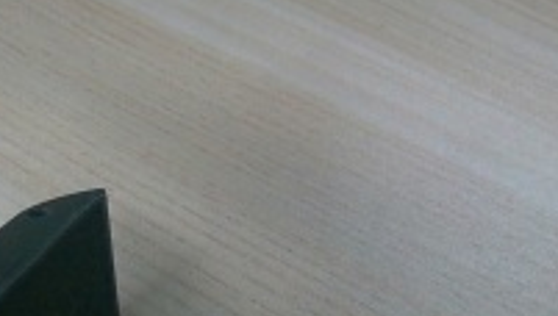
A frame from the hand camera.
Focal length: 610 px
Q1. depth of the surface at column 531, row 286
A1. Somewhere near 103 mm.

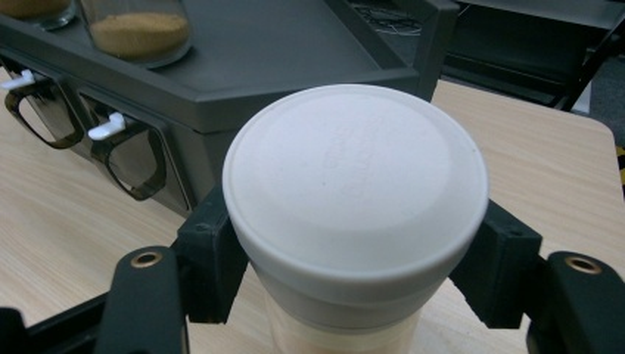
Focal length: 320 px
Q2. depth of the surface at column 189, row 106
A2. Somewhere near 146 mm.

